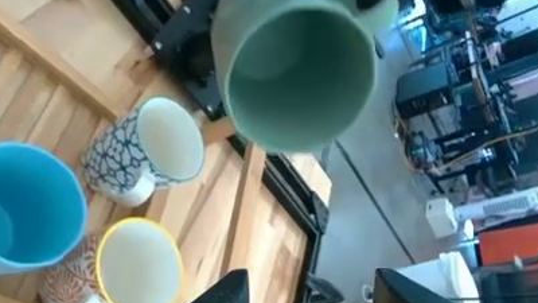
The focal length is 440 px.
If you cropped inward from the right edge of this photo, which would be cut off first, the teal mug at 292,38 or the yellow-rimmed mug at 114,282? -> the teal mug
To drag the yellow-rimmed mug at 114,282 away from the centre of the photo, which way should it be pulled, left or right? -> left
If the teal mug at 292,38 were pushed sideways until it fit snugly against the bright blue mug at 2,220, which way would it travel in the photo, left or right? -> left
